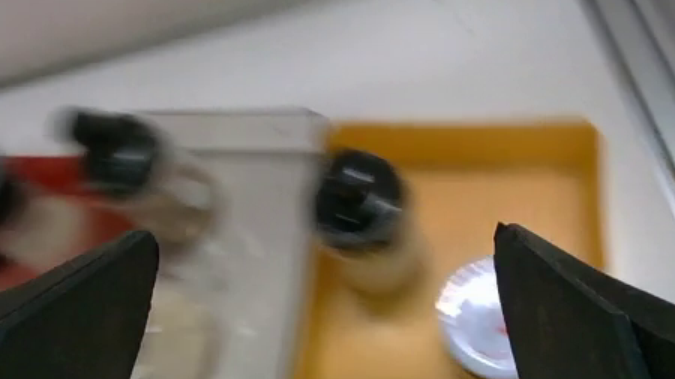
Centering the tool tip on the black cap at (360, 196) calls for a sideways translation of 0.5 in to the right.
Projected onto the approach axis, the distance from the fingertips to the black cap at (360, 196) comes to 4.1 in.
